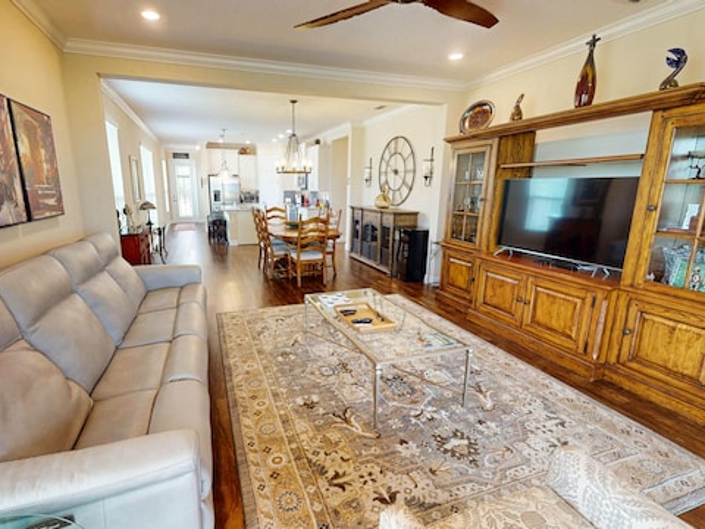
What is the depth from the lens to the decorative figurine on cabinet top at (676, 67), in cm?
223.8
